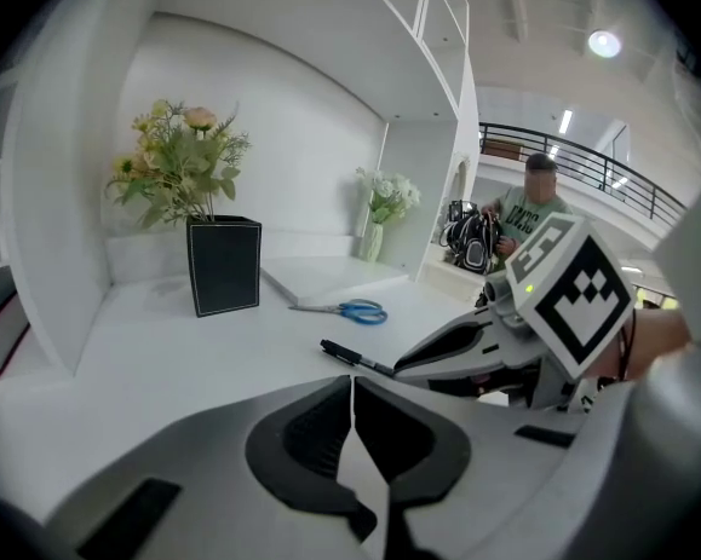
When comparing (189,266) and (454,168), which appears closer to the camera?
(189,266)

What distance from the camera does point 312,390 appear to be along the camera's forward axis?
8.0 centimetres

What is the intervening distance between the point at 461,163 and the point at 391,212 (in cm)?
127.7

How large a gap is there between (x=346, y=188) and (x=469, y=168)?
1.420 metres

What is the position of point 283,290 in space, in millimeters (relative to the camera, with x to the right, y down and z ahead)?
(-112, 18, 297)

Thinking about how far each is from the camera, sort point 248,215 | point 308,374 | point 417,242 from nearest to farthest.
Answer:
point 308,374 < point 248,215 < point 417,242

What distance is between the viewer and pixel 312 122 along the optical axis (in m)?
0.369

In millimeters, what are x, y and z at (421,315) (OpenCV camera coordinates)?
(139, 68, 337)

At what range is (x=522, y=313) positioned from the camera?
0.238 ft

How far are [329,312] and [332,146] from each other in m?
0.446

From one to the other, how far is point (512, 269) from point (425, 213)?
1.472 ft

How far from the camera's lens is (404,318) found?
310 millimetres

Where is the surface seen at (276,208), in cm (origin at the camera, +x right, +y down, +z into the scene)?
(-17.5, -17.0, 40.2)

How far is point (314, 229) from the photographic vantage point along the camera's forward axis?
19.94 inches

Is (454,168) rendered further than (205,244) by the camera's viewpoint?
Yes

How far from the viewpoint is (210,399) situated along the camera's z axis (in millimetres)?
109

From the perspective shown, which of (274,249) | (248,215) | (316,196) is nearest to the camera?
(248,215)

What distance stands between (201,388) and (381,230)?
1.855ft

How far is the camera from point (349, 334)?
0.238 metres

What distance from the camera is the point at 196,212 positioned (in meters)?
0.214

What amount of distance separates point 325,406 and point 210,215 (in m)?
0.285

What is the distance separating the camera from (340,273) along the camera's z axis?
0.422m

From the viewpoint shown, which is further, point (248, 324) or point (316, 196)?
point (316, 196)
